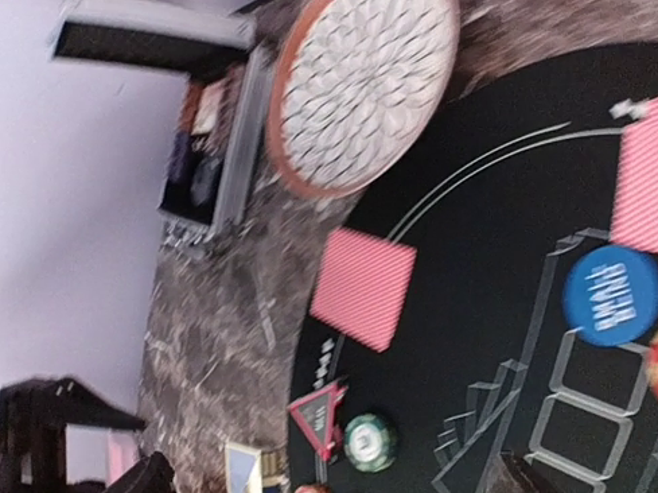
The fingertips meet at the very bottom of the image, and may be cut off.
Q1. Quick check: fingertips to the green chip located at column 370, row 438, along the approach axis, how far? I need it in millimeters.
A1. 149 millimeters.

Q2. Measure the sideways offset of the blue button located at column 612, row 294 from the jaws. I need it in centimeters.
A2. Right: 13.6 centimeters.

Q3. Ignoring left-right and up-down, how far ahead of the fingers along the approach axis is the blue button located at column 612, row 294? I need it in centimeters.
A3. 10.4 centimeters.

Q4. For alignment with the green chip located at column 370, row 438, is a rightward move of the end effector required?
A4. Yes.

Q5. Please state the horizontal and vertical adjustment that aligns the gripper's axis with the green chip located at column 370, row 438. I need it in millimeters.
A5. Right: 27 millimeters / down: 154 millimeters.

